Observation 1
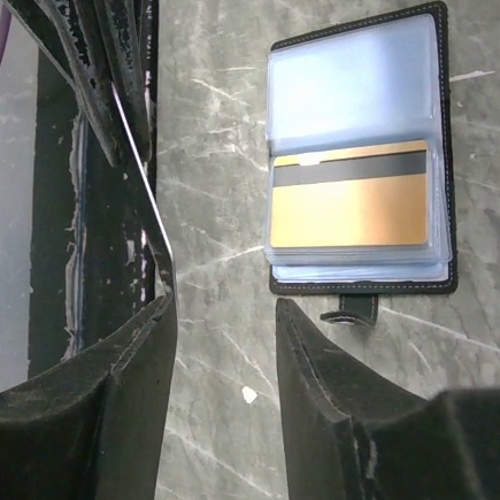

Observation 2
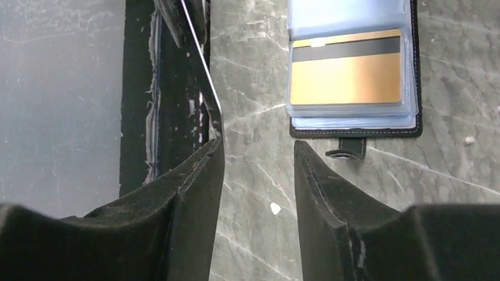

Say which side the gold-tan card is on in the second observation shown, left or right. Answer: right
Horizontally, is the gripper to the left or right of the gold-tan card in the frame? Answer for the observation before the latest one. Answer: left
